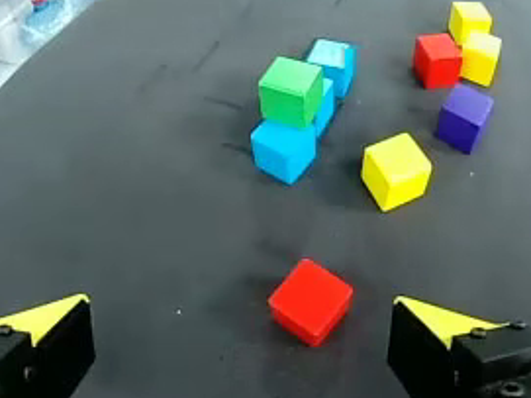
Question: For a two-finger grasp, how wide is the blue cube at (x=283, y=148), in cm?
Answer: Something like 3.9 cm.

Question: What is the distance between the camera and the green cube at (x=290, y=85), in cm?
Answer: 23.6 cm or so.

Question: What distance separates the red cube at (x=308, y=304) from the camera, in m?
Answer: 0.184 m, roughly.

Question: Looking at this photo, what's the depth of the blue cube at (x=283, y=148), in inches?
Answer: 9.6 in.

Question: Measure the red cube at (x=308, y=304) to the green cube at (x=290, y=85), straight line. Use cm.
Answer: It's about 12.3 cm.

